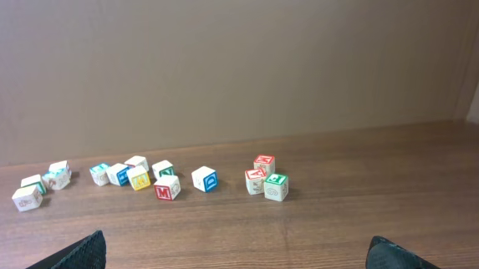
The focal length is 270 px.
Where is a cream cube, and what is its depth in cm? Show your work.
Pixel: (26, 196)
Edges: (22, 188), (32, 208)
Apparent size = sqrt((32 - 22)^2 + (208 - 188)^2) = 22 px
Real size ≈ 3.9 cm
Distance from the camera = focal length * real size / apparent size = 270 * 3.9 / 22 = 47.9 cm
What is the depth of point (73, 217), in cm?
43.5
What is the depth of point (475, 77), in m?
0.599
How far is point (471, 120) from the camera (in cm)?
62.5
